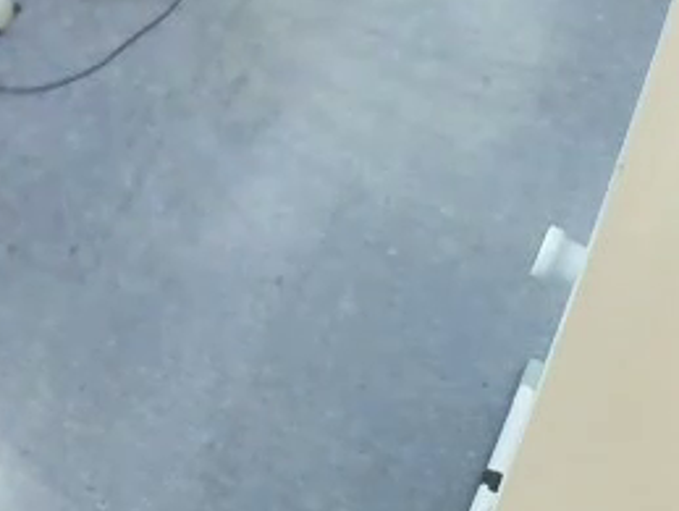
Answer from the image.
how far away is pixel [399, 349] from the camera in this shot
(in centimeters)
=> 137.8 centimeters
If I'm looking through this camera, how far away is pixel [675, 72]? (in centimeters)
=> 47.7 centimeters
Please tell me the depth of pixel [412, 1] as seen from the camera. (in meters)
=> 1.650 meters
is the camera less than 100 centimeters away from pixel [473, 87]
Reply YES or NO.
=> NO
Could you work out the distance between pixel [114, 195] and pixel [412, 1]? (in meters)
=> 0.617 meters
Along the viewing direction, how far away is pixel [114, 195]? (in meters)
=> 1.509 meters
